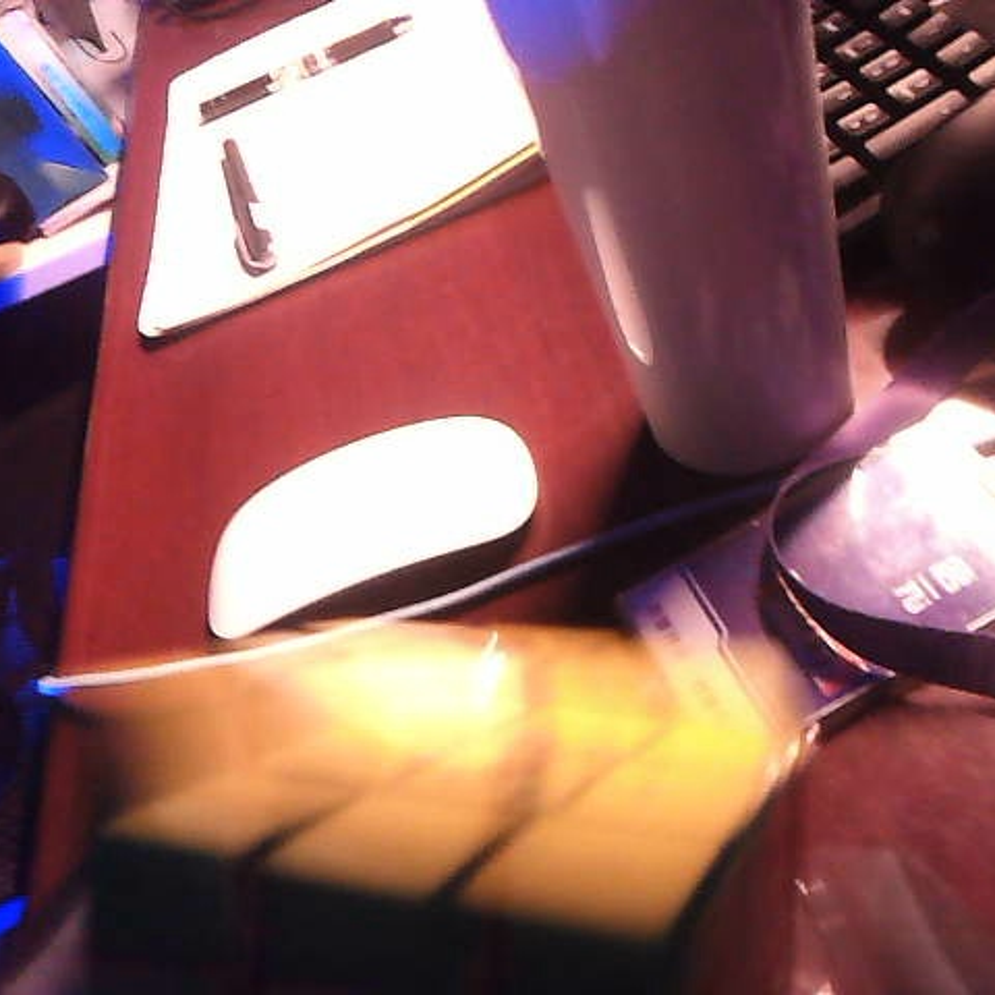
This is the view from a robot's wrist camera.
Loading items starting from the right side of the image, is the white mouse at 376,519 loaded before or after the lanyard at 911,550?
After

If the gripper pushed the white mouse at 376,519 sideways away from itself, which way would the white mouse at 376,519 slide, left or right, from the camera's view?
Left

Would denying that the bottle at 693,229 is to the right of the lanyard at 911,550 be a mistake?
No

If the camera turned toward the keyboard at 931,83 and badly overshot, from which edge of the view would the keyboard at 931,83 leave, right or left?
Left

